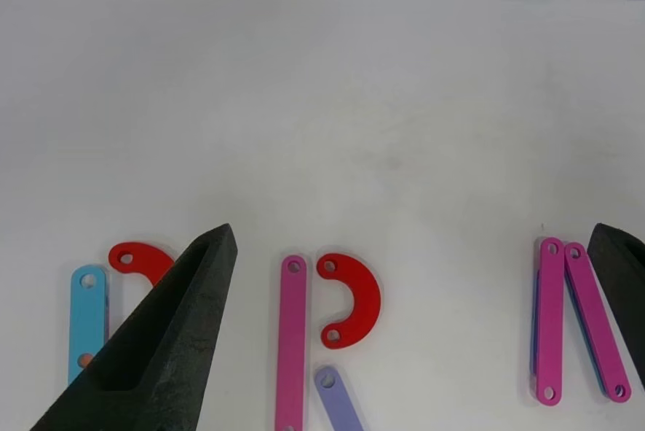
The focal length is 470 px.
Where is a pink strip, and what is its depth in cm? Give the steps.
Position in the image: (612, 374)
Opposite edges: (569, 244), (621, 402)
Apparent size = sqrt((621 - 569)^2 + (402 - 244)^2) = 166 px
Physical size ≈ 13.0 cm
Distance from the camera = focal length * physical size / apparent size = 470 * 13.0 / 166 = 36.8 cm
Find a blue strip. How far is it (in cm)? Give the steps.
Position in the image: (88, 279)
Opposite edges: (70, 324), (107, 325)
Apparent size = sqrt((107 - 70)^2 + (325 - 324)^2) = 37 px
Physical size ≈ 2.2 cm
Distance from the camera = focal length * physical size / apparent size = 470 * 2.2 / 37 = 27.9 cm
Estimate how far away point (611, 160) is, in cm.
42.2
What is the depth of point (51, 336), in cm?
30.1
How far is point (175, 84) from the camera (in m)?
0.356
